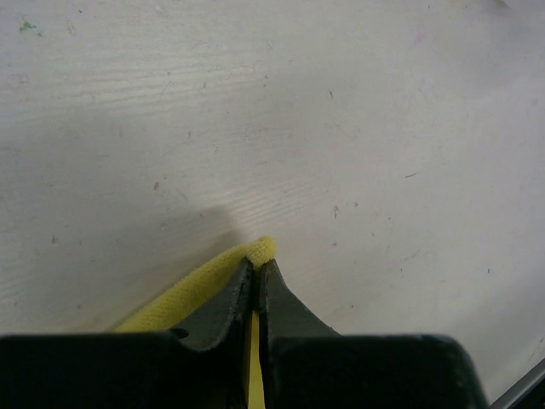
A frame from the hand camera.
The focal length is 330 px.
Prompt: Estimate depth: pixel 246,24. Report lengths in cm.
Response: It's 15.0 cm away.

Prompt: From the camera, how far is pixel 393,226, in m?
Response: It's about 0.221 m away.

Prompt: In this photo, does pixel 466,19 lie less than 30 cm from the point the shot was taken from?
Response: Yes

